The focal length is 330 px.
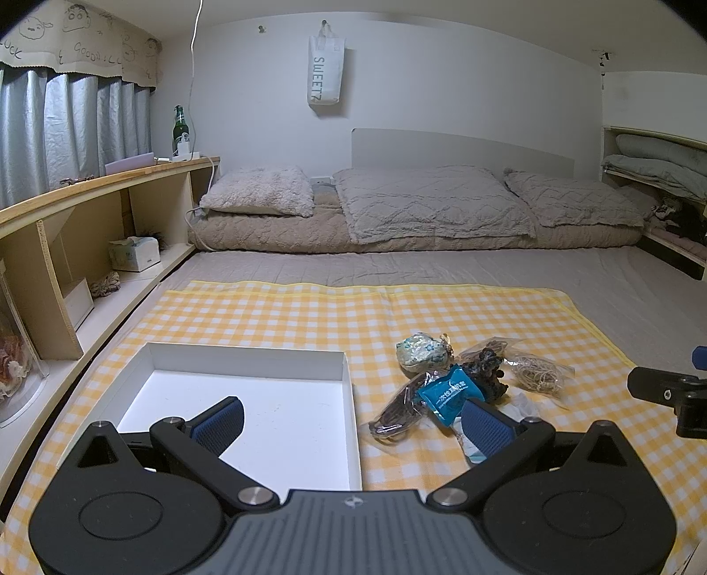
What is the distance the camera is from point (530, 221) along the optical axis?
3.467 ft

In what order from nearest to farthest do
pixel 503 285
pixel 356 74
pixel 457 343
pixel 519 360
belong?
pixel 519 360
pixel 457 343
pixel 503 285
pixel 356 74

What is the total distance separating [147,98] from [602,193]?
2.042 metres

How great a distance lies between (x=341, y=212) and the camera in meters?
1.054

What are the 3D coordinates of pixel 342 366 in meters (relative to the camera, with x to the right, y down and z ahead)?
(-0.016, 0.062, 0.462)

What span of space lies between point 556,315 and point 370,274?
0.477m

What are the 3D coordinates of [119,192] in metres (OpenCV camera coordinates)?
(-0.767, -0.427, 0.821)

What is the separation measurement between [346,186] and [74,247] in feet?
2.959

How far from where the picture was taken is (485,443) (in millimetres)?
113

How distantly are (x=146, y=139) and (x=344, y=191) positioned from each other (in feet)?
2.907

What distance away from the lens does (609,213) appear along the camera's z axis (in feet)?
3.489

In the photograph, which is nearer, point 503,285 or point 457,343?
point 457,343

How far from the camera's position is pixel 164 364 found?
44.9 centimetres

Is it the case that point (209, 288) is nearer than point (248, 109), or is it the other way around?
point (209, 288)

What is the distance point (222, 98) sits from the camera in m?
1.039

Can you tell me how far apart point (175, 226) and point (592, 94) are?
2.051 m

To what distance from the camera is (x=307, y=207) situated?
3.363 ft

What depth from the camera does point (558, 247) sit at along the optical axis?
3.504 ft

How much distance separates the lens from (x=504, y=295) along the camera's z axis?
2.411ft

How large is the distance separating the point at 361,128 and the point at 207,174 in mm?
633

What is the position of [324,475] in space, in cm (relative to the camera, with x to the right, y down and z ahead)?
(-3.1, 16.3, 32.6)

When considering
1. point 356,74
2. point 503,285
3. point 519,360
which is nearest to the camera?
point 519,360

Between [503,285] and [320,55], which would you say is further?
[320,55]
